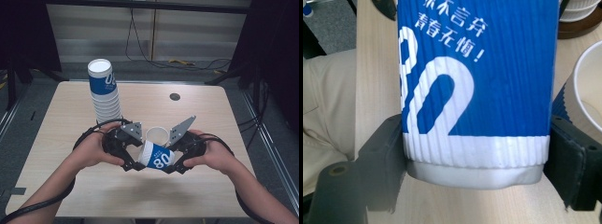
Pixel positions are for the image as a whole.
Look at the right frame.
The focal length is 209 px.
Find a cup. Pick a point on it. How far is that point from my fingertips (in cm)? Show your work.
Where the fingertips would meet: pixel (469, 126), depth ≈ 11.2 cm
Cup: pixel (476, 96), depth ≈ 6.7 cm
Forward = object depth - fingertip depth = 6.7 - 11.2 = -4.5 cm
Right of the fingertips ≈ -0.1 cm
Down from the fingertips ≈ -1.2 cm
Distance = √(forward² + right² + down²) = √((-4.5)² + (-0.1)² + (-1.2)²) = 4.7 cm
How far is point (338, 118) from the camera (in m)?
0.335
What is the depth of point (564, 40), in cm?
24.6
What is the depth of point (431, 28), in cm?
6.6
